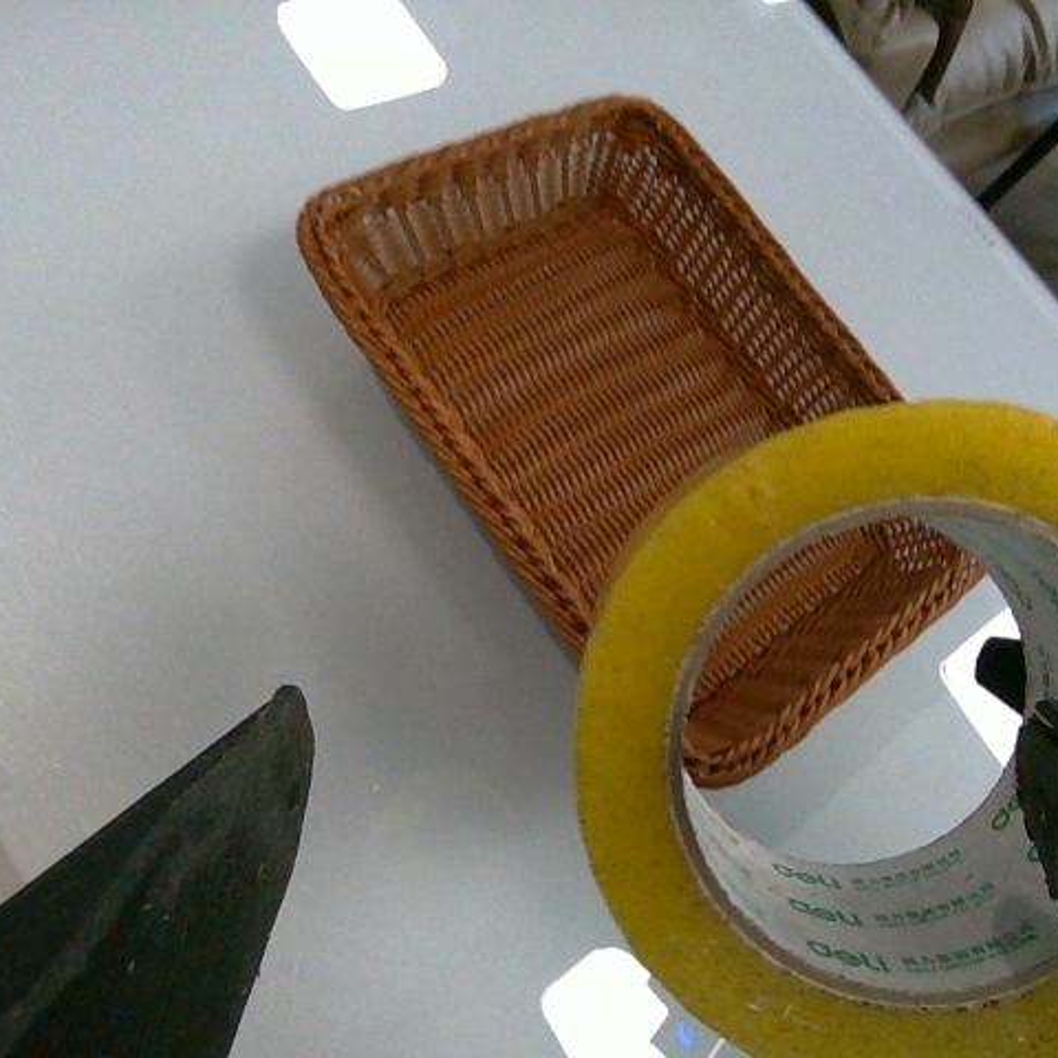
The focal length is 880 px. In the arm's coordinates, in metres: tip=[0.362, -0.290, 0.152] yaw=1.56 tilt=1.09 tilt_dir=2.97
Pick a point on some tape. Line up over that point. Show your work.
Tape: at (926, 953)
Where the gripper would land: (581, 786)
Offset right in the picture ≈ 0.061 m
Offset up in the picture ≈ -0.018 m
Picture right, in the arm's axes = (cos(yaw), sin(yaw)) = (cos(1.56), sin(1.56)) = (0.011, 1.000)
Picture up, in the arm's axes = (-sin(yaw), cos(yaw)) = (-1.000, 0.011)
Move = offset right × picture right + offset up × picture up = 0.061 × (0.011, 1.000) + (-0.018) × (-1.000, 0.011) = (0.019, 0.061) m
Target = tip + move = (0.362, -0.290) + (0.019, 0.061) = (0.381, -0.229) m
Length of the move = √(0.019² + 0.061²) = 0.064 m
Lined up to begin with (within 0.02 m)? 0.064 ≥ 0.02, so no
